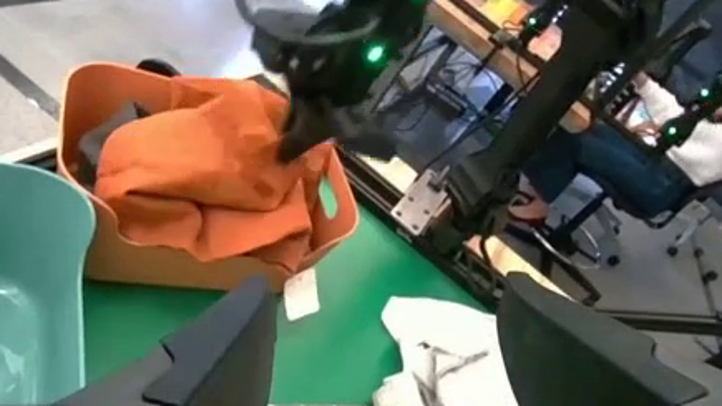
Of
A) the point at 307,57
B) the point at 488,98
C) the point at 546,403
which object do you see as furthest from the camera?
the point at 488,98

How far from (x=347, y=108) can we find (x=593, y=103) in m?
1.969

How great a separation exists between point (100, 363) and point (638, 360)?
44.4 cm

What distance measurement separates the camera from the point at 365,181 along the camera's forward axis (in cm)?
83.5

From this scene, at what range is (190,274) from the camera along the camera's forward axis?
483 mm

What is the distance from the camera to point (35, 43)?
6.260 feet

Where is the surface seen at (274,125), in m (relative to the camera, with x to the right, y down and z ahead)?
(-0.080, -0.071, 0.490)

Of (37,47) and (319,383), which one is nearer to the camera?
(319,383)

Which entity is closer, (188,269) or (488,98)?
(188,269)

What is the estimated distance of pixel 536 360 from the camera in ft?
0.289

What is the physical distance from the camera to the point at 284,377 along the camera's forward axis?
50.6cm

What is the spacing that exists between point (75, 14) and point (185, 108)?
203.3cm

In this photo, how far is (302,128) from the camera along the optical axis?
456 mm

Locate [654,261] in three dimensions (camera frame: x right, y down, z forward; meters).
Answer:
(1.874, 0.373, 3.506)

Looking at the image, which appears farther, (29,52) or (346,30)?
(29,52)

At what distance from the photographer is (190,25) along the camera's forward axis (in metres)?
2.574

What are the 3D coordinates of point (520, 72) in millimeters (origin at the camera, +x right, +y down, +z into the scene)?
(548, -454, 1890)

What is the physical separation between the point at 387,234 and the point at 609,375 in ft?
2.264

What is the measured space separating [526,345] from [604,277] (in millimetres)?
3184

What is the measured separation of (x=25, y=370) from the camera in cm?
38.7

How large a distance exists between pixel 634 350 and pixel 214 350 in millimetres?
56

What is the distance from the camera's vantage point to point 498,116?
9.971ft

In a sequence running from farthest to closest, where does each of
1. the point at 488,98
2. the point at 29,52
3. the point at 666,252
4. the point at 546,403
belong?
the point at 666,252 → the point at 488,98 → the point at 29,52 → the point at 546,403
